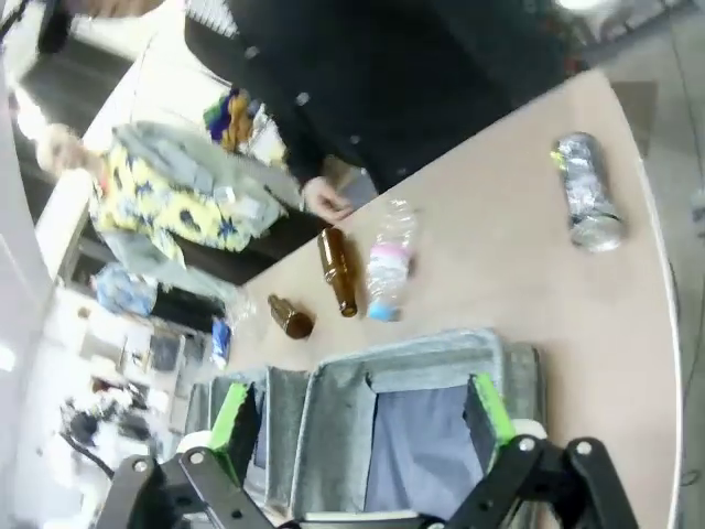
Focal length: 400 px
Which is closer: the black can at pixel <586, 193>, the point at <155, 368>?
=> It looks like the black can at pixel <586, 193> is nearer.
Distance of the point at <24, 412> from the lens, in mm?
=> 3679 millimetres.
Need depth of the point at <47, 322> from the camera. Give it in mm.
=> The depth is 4309 millimetres.
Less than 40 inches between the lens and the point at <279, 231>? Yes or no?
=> No.
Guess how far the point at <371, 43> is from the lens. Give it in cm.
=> That's 47 centimetres.
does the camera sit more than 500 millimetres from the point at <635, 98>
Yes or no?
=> Yes.
